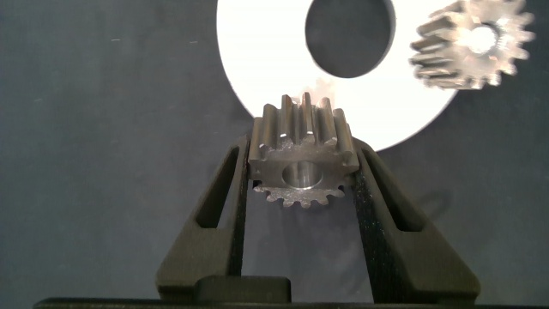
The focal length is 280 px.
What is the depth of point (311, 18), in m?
0.151
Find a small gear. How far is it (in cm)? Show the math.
Pixel: (302, 159)
Opposite edges: (249, 157), (352, 144)
Apparent size = √((352 - 249)² + (157 - 144)²) = 104 px
Real size ≈ 3.8 cm
Depth = focal length · real size / apparent size = 280 · 3.8 / 104 = 10.2 cm
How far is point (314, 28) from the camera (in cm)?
15.2
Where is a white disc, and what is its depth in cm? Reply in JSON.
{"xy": [391, 106], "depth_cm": 15.6}
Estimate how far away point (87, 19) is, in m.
0.151
